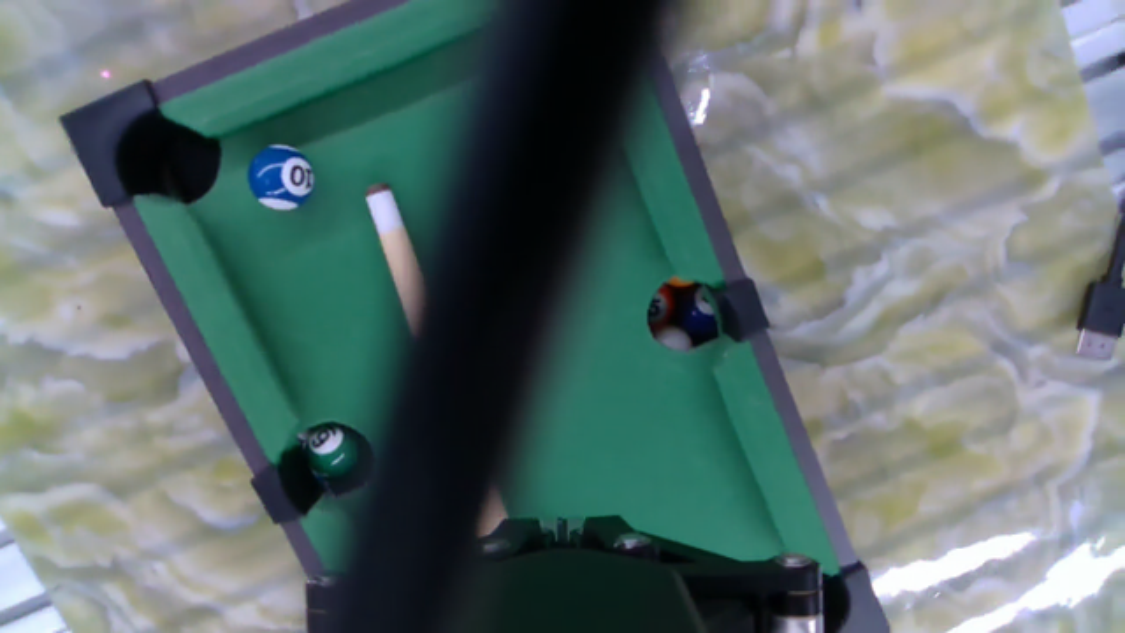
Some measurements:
Suppose the image is cut down the middle and the two halves trade places. Would the pool ball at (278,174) then sit in the left-hand half?
Answer:
no
Would a gripper nudging the pool ball straight to the image's vertical midline push it right or left?
Answer:
right
